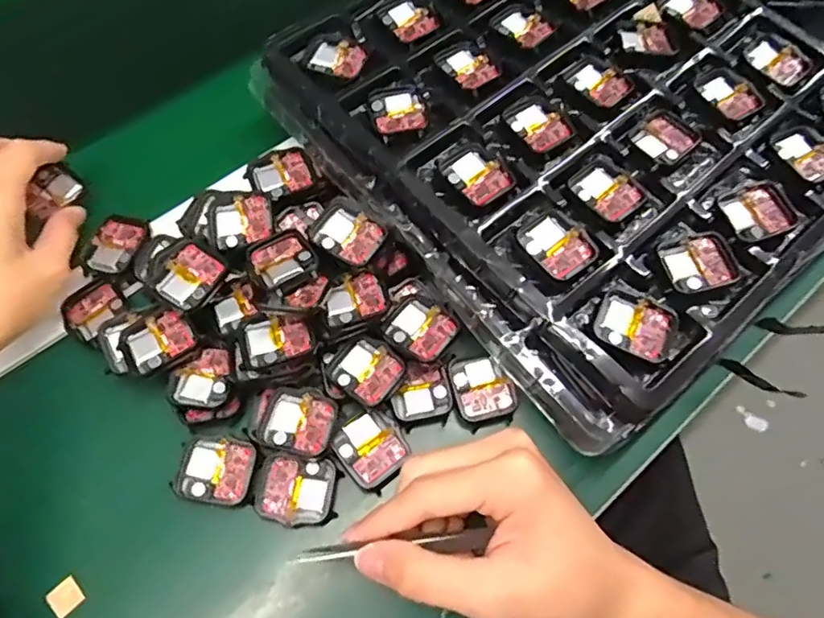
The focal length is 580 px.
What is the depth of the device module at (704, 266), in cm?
34.0
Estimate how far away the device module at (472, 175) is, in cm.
36.0
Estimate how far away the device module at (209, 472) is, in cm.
33.3
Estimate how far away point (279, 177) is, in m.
0.39
